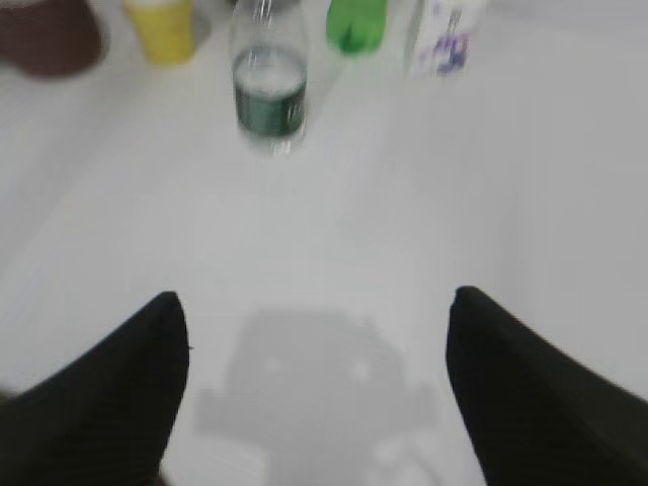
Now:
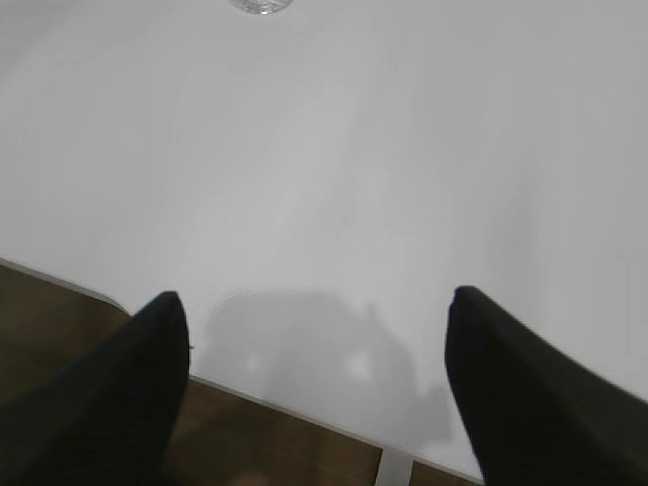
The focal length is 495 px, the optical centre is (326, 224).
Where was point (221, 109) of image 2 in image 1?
[236, 250]
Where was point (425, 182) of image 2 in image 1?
[423, 325]
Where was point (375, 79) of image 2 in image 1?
[377, 216]
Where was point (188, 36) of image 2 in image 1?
[207, 175]
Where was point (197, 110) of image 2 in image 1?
[215, 252]
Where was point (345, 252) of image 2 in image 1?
[348, 401]
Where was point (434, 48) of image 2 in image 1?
[432, 182]
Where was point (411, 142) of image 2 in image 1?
[410, 282]
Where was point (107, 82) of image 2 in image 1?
[134, 225]
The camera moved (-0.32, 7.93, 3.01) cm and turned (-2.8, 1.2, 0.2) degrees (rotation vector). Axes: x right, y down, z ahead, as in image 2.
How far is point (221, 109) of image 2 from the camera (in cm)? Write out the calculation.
In image 1: (236, 250)
Lens distortion: small
Without the rotation = (236, 250) rotated by (2.8, -1.2, -0.2) degrees = (225, 226)
Shift in y = 226 - 109 = 117 px
Pixels from centre = 226 - 224 = 2 px
Depth = (focal length × move down - pixels from centre × move ahead) / shift = (495 × 7.93 - 2 × 3.01) / 117 = (3925.35 - 6.02) / 117 = 3919.33 / 117 = 33.5 cm
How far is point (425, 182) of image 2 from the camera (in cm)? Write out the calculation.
In image 1: (423, 325)
Lens distortion: small
Without the rotation = (423, 325) rotated by (2.8, -1.2, -0.2) degrees = (412, 299)
Shift in y = 299 - 182 = 117 px
Pixels from centre = 299 - 224 = 75 px
Depth = (focal length × move down - pixels from centre × move ahead) / shift = (495 × 7.93 - 75 × 3.01) / 117 = (3925.35 - 225.75) / 117 = 3699.6 / 117 = 31.6 cm
